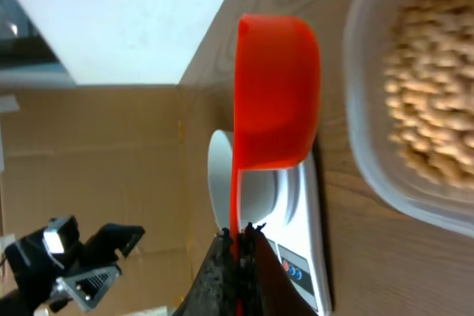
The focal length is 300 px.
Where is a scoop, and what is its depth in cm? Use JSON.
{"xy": [277, 60], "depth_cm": 10.0}
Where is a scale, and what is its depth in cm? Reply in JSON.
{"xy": [290, 215], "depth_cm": 31.7}
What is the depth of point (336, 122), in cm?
27.9
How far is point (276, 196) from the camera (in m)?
0.320
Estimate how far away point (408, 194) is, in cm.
12.9
